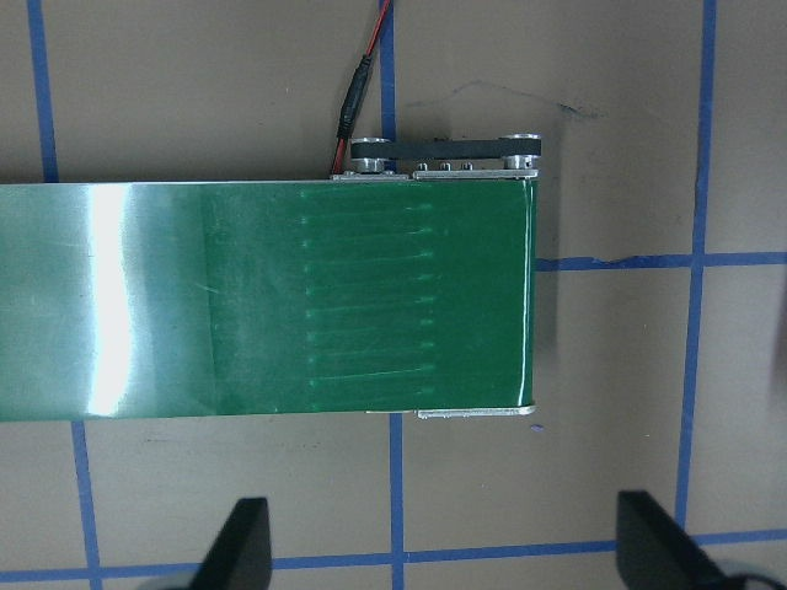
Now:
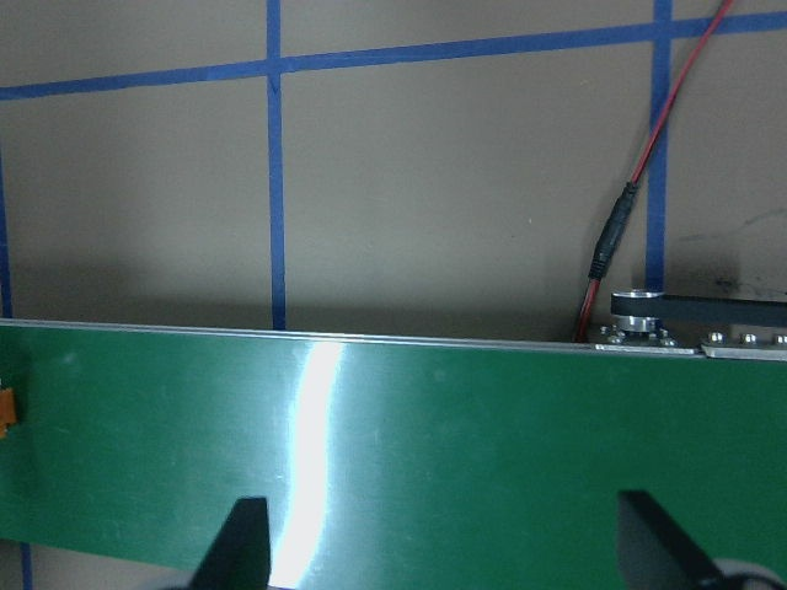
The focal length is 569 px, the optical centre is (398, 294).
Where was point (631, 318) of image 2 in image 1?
[366, 160]
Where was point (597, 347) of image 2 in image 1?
[333, 178]
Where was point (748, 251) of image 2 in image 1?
[456, 114]
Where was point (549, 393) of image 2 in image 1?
[298, 218]
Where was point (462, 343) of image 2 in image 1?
[224, 180]
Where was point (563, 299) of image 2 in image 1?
[318, 157]
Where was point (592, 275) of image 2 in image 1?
[340, 135]
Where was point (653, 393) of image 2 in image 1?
[378, 212]
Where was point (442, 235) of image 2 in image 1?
[209, 101]
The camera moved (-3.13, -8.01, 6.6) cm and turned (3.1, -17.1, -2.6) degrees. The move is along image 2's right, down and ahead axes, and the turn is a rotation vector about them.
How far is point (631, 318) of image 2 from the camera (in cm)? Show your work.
Match in image 1: (366, 160)
Lens distortion: small
Corrected for the turn = (366, 160) rotated by (-3.1, 17.1, 2.6) degrees = (544, 191)
Parallax in y = 191 - 318 = -127 px
Pixels from centre = 191 - 294 = -103 px
Depth = (focal length * move down - pixels from centre * move ahead) / parallax = (569 * (-8.01) - (-103) * 6.6) / (-127) = (-4557.69 - (-679.8)) / (-127) = -3877.89 / (-127) = 30.5 cm
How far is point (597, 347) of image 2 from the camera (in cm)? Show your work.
Match in image 1: (333, 178)
Lens distortion: small
Corrected for the turn = (333, 178) rotated by (-3.1, 17.1, 2.6) degrees = (509, 210)
Parallax in y = 210 - 347 = -137 px
Pixels from centre = 210 - 294 = -84 px
Depth = (focal length * move down - pixels from centre * move ahead) / parallax = (569 * (-8.01) - (-84) * 6.6) / (-137) = (-4557.69 - (-554.4)) / (-137) = -4003.29 / (-137) = 29.2 cm
